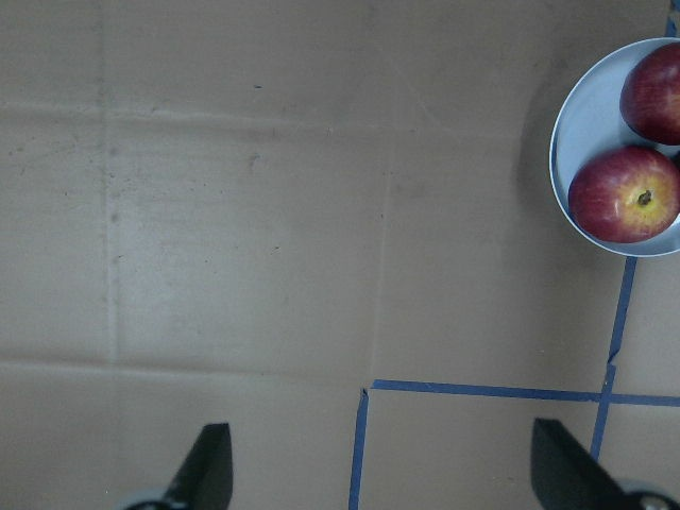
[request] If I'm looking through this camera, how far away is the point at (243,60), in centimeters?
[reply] 42.1 centimeters.
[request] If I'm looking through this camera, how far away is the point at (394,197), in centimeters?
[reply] 44.5 centimeters.
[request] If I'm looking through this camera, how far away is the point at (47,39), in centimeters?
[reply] 41.7 centimeters.
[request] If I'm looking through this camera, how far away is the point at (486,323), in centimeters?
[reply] 46.9 centimeters.
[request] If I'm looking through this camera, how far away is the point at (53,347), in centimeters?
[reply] 47.0 centimeters.
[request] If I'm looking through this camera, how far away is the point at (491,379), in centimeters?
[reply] 48.0 centimeters.
